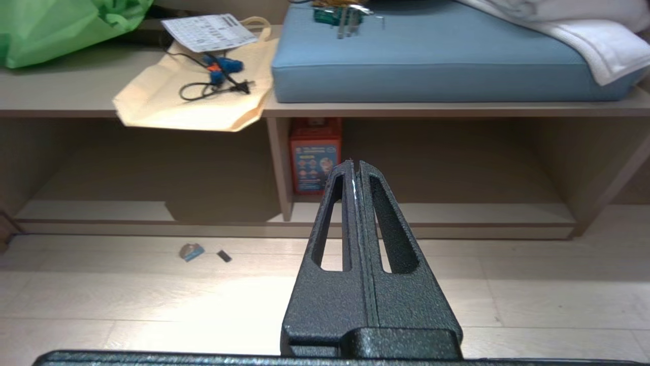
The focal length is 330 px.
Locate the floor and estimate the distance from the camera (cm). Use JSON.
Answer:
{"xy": [533, 295], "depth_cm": 82.4}

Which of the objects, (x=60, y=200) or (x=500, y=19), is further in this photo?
(x=60, y=200)

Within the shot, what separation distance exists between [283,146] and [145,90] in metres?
0.31

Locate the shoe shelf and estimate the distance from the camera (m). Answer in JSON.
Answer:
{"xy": [431, 215], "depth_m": 0.919}

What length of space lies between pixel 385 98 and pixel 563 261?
0.68 meters

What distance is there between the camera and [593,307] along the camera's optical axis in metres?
0.80

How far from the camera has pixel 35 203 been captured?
38.40 inches

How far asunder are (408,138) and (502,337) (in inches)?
26.14

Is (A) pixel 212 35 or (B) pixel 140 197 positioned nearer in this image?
(A) pixel 212 35

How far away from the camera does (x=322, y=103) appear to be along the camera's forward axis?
0.68 m

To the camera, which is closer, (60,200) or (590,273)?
(590,273)

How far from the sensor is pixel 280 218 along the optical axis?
0.92 meters

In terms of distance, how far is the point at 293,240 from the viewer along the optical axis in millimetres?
953

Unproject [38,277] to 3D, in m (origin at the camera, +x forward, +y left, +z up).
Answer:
(0.878, 0.777, -0.248)

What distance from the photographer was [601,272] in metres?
0.86

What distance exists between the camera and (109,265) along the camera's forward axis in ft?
2.96

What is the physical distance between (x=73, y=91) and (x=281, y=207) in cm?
54.3

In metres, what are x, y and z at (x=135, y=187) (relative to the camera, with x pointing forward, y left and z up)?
(1.010, 0.590, -0.008)

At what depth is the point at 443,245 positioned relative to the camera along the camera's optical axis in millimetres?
933
